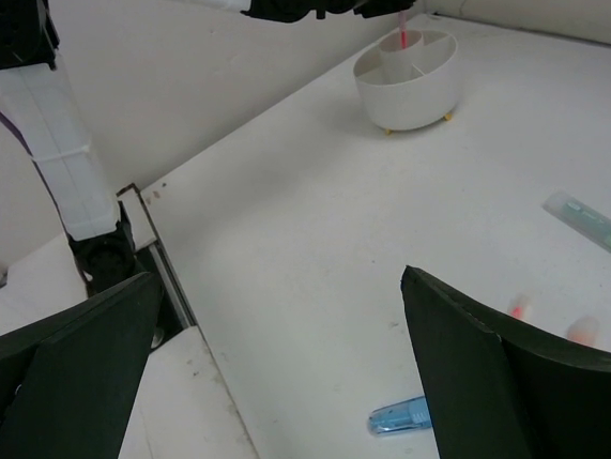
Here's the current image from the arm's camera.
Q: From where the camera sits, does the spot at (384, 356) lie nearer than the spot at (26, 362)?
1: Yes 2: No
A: 2: No
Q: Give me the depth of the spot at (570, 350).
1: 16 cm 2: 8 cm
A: 2: 8 cm
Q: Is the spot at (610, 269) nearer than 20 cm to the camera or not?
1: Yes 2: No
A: 2: No
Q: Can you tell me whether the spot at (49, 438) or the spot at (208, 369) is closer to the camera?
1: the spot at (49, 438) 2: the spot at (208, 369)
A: 1: the spot at (49, 438)
